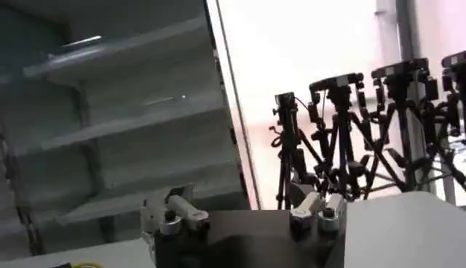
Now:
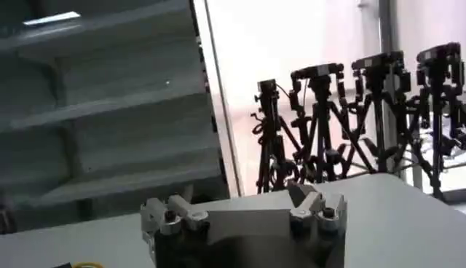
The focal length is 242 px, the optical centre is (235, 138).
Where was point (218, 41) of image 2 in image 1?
[234, 56]
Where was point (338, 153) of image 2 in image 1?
[361, 165]
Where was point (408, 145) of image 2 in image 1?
[437, 155]
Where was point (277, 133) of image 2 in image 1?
[297, 146]
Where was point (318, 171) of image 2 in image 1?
[341, 184]
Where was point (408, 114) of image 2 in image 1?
[436, 123]
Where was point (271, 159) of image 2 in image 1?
[292, 173]
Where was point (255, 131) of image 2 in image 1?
[273, 144]
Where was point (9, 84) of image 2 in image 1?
[39, 106]
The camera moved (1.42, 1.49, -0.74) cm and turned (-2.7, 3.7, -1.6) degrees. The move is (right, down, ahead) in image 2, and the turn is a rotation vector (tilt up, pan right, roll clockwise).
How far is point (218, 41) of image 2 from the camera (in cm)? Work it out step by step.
In image 1: (234, 56)
Lens distortion: small
With the camera's turn undone = (234, 56) rotated by (2.7, -3.7, 1.6) degrees = (221, 43)
Shift in x = 221 - 218 = 3 px, too small to triangulate
Depth ≈ 149.5 cm
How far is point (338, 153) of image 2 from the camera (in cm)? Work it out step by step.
In image 1: (361, 165)
Lens distortion: small
With the camera's turn undone = (361, 165) rotated by (2.7, -3.7, 1.6) degrees = (341, 156)
Shift in x = 341 - 338 = 3 px, too small to triangulate
Depth ≈ 121.2 cm
